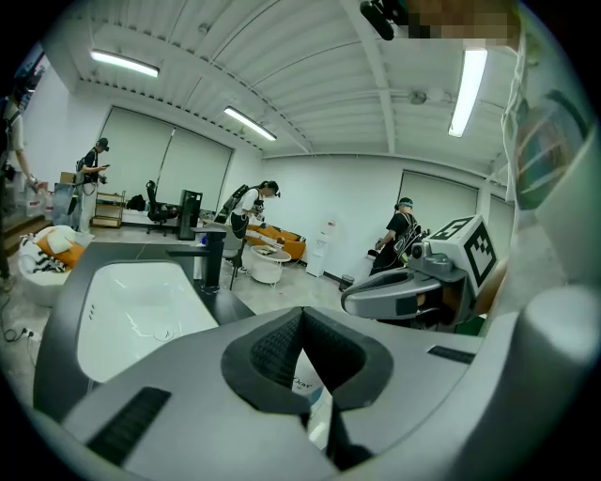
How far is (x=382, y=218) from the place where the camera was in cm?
263.0

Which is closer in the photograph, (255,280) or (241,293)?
(241,293)

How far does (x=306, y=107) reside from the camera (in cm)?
208.7

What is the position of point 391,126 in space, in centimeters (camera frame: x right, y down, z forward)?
(143.4, -179.3, 167.3)

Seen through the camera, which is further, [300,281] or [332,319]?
[300,281]

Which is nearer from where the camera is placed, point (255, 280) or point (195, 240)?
point (255, 280)

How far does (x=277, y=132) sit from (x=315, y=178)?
1.565 meters

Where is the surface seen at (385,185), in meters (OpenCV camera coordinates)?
(1.774, -1.122, 2.618)

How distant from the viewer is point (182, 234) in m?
2.611

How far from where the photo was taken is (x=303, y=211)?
11.784 feet

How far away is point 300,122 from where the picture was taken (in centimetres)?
260.8

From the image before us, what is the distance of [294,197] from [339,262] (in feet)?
6.803

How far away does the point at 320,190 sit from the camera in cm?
338.1

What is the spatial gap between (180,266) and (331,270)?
2959 mm

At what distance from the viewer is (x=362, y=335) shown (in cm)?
6.2

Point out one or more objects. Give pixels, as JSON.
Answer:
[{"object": "bottle", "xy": [311, 384]}]

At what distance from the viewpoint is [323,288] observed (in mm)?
2475

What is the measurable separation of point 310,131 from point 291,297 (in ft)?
11.541
